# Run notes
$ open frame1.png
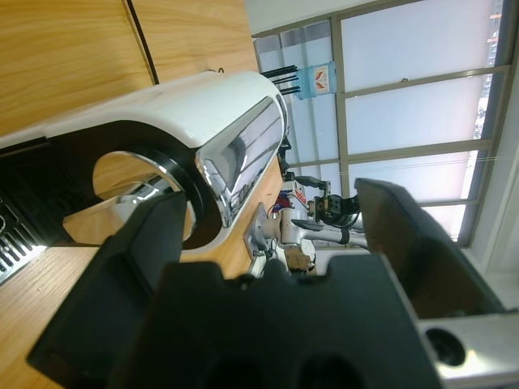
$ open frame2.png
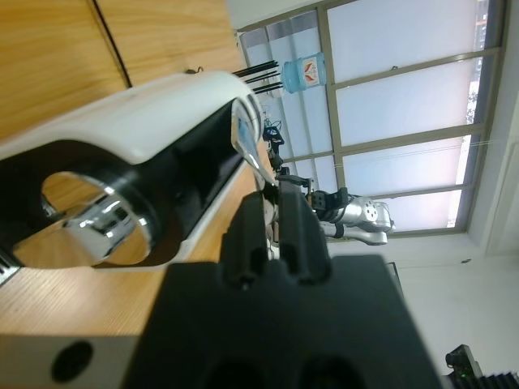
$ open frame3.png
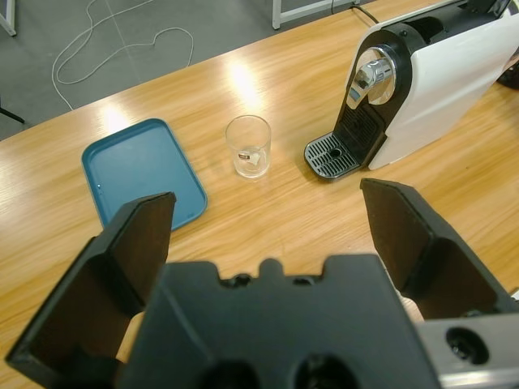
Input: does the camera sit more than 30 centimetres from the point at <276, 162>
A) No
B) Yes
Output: B) Yes
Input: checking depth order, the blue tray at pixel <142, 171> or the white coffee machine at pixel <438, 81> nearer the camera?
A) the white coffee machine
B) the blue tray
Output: A) the white coffee machine
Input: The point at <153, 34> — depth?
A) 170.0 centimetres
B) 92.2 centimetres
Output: A) 170.0 centimetres
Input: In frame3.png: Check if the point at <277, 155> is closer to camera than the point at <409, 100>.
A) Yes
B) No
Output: B) No
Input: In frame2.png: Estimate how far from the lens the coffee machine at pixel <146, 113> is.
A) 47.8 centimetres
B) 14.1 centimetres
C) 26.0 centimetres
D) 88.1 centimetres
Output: B) 14.1 centimetres
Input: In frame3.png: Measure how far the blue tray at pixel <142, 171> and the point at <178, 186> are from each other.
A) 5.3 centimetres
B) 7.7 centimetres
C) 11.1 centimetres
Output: B) 7.7 centimetres
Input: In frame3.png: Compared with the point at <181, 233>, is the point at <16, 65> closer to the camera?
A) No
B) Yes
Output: A) No
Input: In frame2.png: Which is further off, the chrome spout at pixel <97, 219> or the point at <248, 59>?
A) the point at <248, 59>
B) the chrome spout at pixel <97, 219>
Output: A) the point at <248, 59>
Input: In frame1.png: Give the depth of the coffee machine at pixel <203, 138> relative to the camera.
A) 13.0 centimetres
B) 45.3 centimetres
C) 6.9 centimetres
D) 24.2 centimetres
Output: A) 13.0 centimetres
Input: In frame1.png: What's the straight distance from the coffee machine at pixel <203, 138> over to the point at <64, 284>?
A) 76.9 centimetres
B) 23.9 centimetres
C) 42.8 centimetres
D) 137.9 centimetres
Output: B) 23.9 centimetres
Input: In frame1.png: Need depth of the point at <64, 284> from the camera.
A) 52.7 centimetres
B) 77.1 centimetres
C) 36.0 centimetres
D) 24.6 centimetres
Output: D) 24.6 centimetres
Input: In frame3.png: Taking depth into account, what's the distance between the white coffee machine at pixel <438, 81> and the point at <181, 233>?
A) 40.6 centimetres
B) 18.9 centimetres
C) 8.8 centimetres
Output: A) 40.6 centimetres
